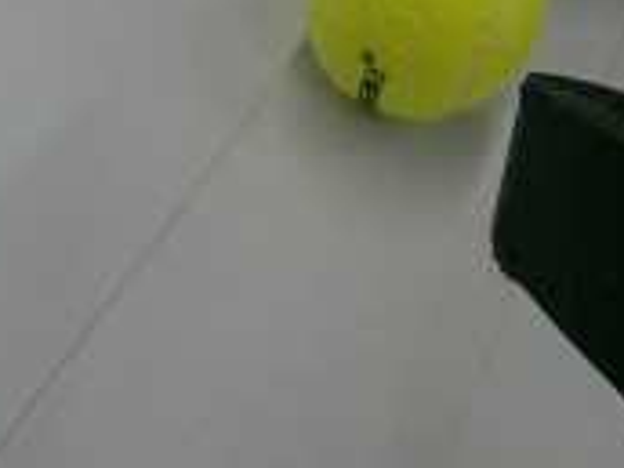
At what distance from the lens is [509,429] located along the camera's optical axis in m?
0.23

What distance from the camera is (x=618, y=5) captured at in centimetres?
32.8

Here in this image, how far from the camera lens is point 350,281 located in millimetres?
229

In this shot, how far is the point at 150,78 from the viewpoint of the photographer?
0.24 meters

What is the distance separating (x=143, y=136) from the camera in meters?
0.23

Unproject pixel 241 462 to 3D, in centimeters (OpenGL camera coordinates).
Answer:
(-1.8, -5.5, -19.5)

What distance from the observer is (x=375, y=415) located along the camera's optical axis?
214 millimetres

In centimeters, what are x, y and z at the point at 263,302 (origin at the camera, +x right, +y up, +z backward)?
(-1.4, -1.8, -21.6)

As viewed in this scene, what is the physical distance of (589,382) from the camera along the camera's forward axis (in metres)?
0.24

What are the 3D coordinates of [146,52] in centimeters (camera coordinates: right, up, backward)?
(-5.2, 5.7, -24.1)

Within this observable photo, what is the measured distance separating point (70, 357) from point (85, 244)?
31mm

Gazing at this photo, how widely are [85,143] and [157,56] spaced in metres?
0.04

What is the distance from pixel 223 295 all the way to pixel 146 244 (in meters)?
0.03

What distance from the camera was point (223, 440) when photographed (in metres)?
0.20

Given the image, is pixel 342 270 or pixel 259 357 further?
pixel 342 270

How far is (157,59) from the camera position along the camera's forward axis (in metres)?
0.24

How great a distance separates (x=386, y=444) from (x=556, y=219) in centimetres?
12.6

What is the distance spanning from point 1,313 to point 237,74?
10.8 cm

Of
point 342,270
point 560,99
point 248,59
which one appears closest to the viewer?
point 560,99

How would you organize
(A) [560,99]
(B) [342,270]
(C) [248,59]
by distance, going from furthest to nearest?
1. (C) [248,59]
2. (B) [342,270]
3. (A) [560,99]

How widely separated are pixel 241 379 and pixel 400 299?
0.05 m

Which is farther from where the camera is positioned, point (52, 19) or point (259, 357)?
point (52, 19)

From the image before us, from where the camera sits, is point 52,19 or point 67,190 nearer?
point 67,190
